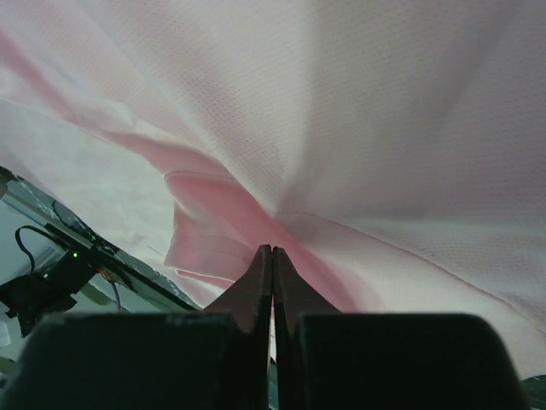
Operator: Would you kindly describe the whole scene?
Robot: Pale pink fabric with visible folds and seams fills most of the view. Dark gripper fingers meet in a point at the bottom, in front of the fabric. At the lower left, some dark equipment and a cable can be seen in the background.
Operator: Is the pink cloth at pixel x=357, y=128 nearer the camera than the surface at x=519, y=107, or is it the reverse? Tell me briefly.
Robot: The surface at x=519, y=107, by the look of it.
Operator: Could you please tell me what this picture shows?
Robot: A close-up view of pale pink fabric with folds and seams, with dark gripper fingers at the bottom edge.
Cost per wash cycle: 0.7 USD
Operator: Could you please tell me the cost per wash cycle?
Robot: The cost per wash cycle is 0.7 USD.
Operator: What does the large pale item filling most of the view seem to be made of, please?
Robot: Soft woven or knitted fabric
